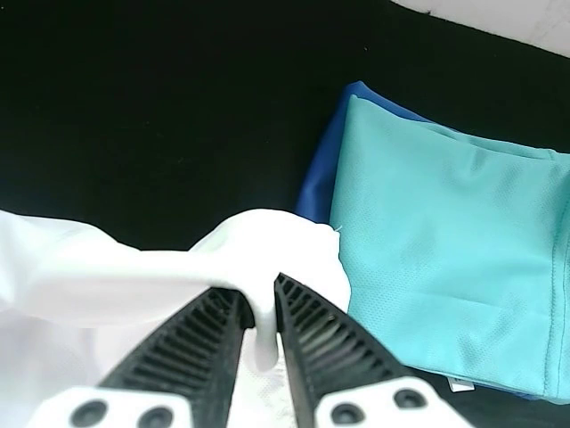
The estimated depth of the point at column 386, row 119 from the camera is 24.1 cm.
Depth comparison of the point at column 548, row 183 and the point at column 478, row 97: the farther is the point at column 478, row 97.
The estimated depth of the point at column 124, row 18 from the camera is 27.1 cm.
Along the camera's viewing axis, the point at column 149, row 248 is 23.3 cm out.
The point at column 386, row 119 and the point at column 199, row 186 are 12.1 cm apart.
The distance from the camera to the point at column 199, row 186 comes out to 24.8 cm.
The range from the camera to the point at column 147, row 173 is 24.4 cm.
